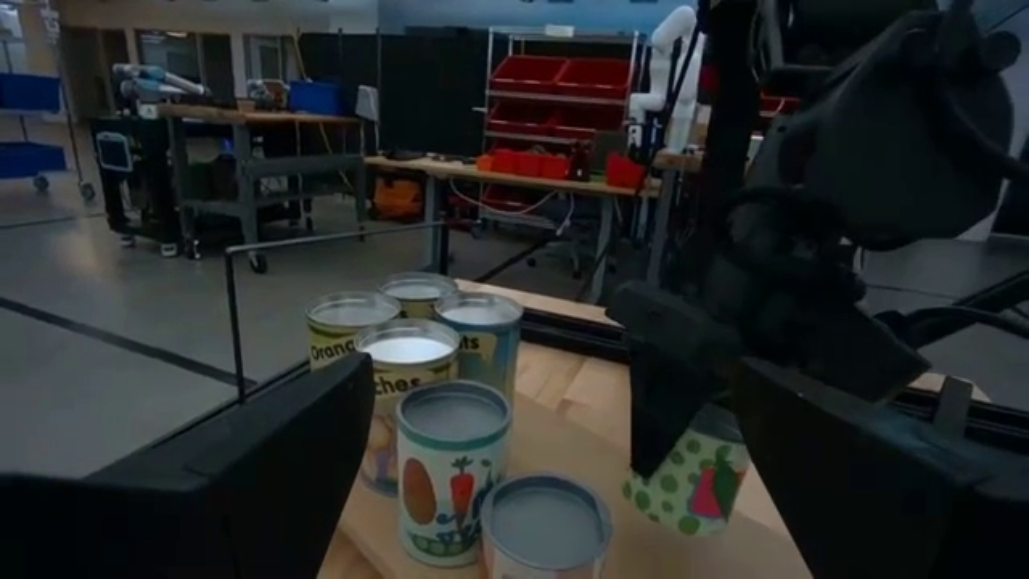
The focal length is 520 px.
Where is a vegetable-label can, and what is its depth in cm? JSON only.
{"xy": [454, 467], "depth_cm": 27.3}
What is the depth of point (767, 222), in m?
0.244
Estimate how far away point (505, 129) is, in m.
3.858
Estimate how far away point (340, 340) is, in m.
0.351
